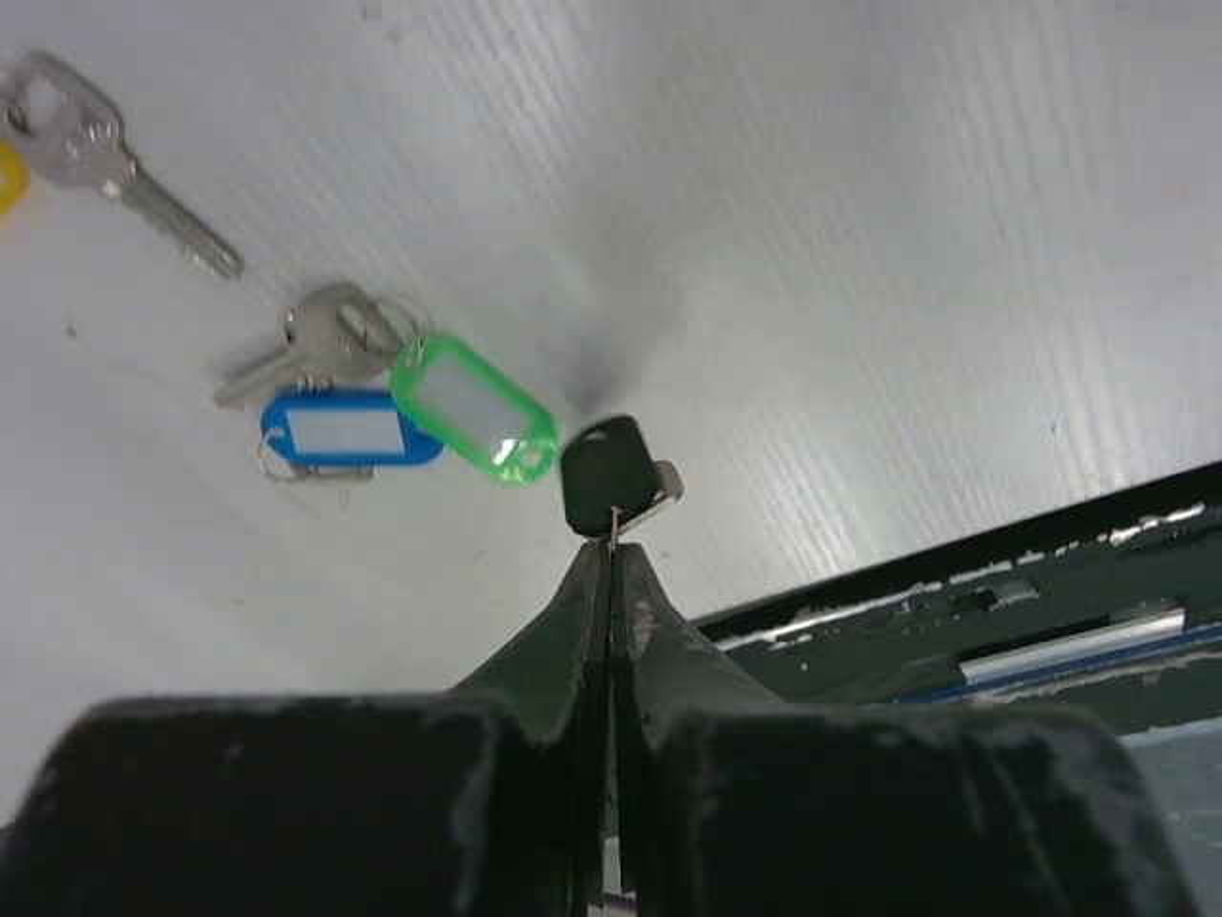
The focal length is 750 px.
What's the span of the blue tag seen at (333, 428) along its longest direction in mm?
41 millimetres

For the blue tag seen at (333, 428) and the silver key seen at (73, 151), whose distance to the camera is larger?
The blue tag

Could you tell me how far apart the blue tag seen at (333, 428) and the silver key seen at (73, 151) really are in mm?
81 millimetres

